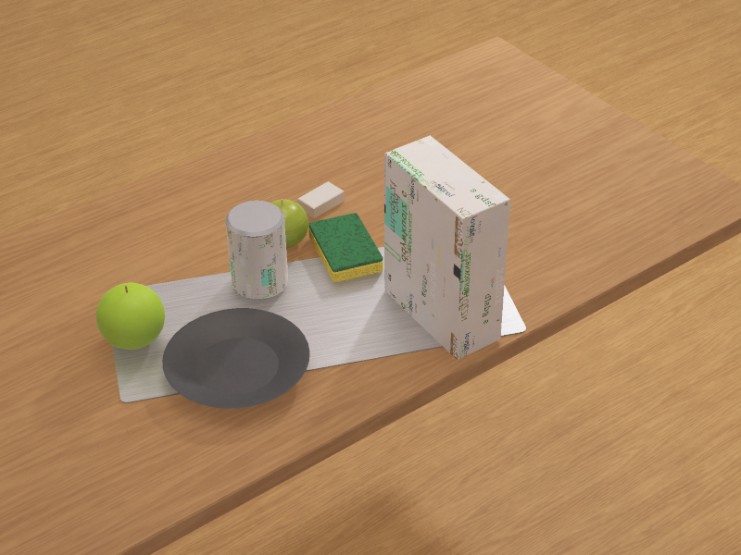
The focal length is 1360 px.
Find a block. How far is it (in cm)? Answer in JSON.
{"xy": [321, 199], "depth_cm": 189.4}
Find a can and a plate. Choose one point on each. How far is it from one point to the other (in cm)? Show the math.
Can: at (257, 249), depth ≈ 169.7 cm
Plate: at (235, 358), depth ≈ 166.4 cm
Gap in the image plane ≈ 13.6 cm
Depth gap = 169.7 - 166.4 = 3.3 cm
Straight-line distance = √(gap in the image plane² + depth gap²) = √(13.6² + 3.3²) = 14.0 cm
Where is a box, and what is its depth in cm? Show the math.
Pixel: (445, 245)
Opposite edges: (447, 149), (447, 350)
Size in pixels = 350 - 149 = 201 px
True size ≈ 24.7 cm
Depth = focal length · true size / size in pixels = 1360 · 24.7 / 201 = 167.1 cm
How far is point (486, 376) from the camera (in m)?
2.636
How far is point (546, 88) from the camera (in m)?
2.146
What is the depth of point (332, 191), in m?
1.909
